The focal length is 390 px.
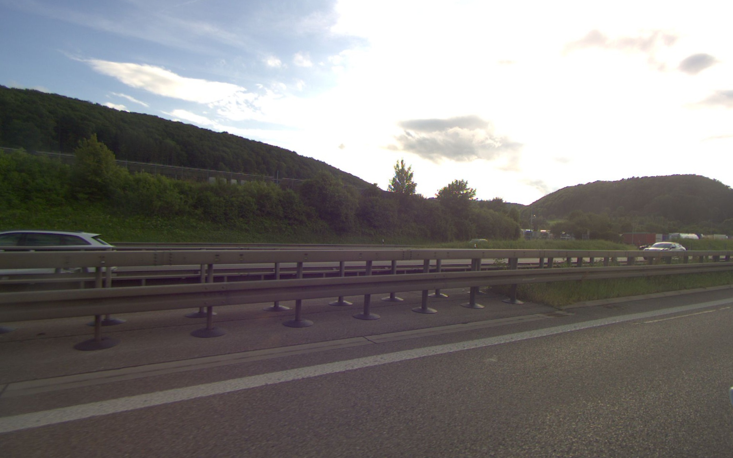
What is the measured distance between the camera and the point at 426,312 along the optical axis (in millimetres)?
7257

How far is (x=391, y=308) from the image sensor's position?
7.45 metres

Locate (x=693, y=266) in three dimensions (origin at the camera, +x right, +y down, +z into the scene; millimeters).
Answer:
(11538, 1271, 13478)

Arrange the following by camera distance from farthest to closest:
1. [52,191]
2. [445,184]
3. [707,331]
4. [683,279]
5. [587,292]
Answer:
[445,184]
[52,191]
[683,279]
[587,292]
[707,331]

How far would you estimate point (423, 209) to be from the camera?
5460 cm

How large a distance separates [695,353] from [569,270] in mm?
4678

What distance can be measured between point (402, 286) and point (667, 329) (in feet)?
15.0

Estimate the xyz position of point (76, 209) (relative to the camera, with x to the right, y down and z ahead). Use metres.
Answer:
(-23.60, -1.55, 31.91)

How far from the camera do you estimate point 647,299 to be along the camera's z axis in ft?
32.2

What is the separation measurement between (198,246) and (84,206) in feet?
108

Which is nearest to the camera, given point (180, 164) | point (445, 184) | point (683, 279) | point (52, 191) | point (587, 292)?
point (587, 292)

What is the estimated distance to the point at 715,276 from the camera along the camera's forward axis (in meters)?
13.9

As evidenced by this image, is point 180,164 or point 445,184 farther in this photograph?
point 445,184

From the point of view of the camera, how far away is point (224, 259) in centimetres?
559

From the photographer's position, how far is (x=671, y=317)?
7450 millimetres

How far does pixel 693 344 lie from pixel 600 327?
132cm

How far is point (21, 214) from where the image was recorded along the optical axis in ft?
95.6

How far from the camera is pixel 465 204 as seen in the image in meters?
59.3

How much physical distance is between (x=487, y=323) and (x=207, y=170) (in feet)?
142

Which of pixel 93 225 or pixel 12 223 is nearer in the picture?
pixel 12 223

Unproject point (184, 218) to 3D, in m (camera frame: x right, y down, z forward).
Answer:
(-16.74, -0.91, 35.96)

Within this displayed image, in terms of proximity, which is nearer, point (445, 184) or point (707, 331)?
point (707, 331)

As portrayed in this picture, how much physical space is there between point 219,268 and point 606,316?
7.45 m
